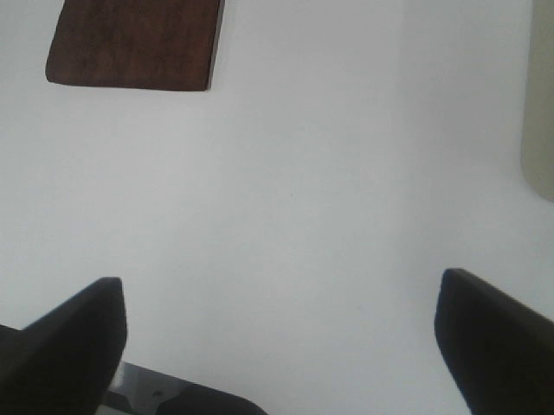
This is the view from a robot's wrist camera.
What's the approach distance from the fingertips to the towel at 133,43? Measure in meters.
0.325
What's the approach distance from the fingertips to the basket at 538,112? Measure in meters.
0.196
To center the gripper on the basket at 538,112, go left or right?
right
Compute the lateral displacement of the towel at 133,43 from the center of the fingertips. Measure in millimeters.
125 to the left
